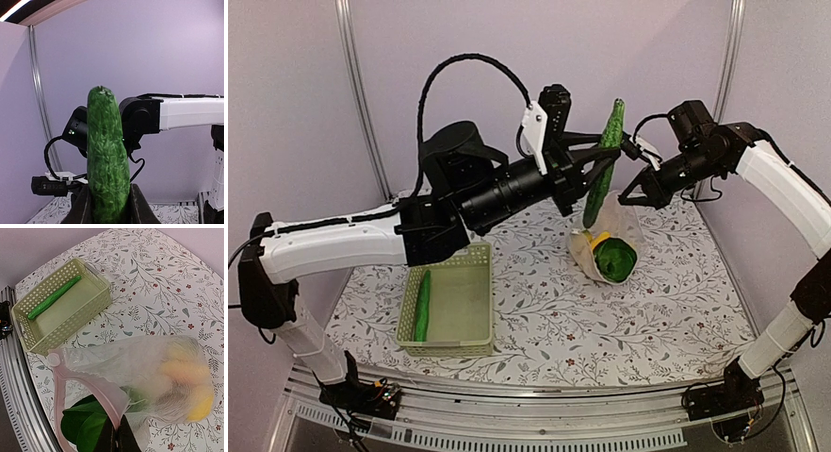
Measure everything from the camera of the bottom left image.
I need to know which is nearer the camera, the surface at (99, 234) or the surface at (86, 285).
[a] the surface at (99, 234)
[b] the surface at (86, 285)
b

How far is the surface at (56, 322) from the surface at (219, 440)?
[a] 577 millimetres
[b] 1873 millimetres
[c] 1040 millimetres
a

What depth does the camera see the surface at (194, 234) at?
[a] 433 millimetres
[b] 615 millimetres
a

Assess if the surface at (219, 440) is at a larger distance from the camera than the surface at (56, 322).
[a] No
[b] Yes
a

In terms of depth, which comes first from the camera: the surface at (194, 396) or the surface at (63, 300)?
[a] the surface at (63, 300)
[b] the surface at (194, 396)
b

